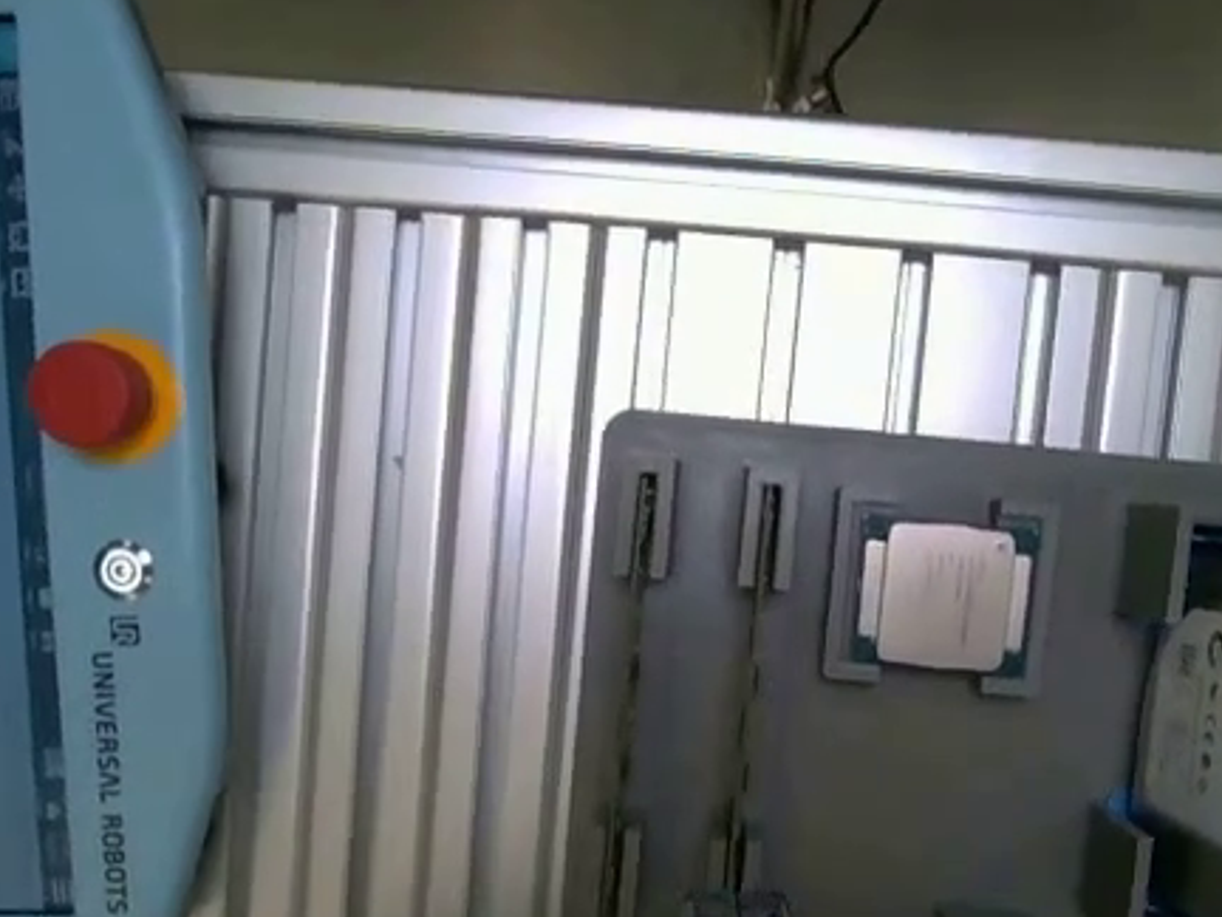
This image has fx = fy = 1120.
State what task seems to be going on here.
Robotic handling of computer parts

Give your best guess for how wide the red button @ (94,394) is. Report lengths in centimeters. Just the number.
3.1

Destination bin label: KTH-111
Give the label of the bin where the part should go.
KTH-111

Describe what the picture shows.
A light blue Universal Robots control panel with a red button sits at the left of a ridged silver metal table, with a grey fixture holding computer parts at the lower right.

Find the real distance, not the image one, between the red button @ (94,394) and the pale blue teach pendant @ (128,258). Report lengths in centimeters. Just the number.
4.3

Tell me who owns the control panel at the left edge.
Can't tell from the photo

